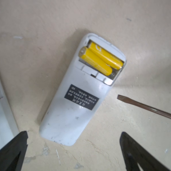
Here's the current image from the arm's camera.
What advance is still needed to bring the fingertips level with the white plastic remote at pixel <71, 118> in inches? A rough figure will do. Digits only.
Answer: 1
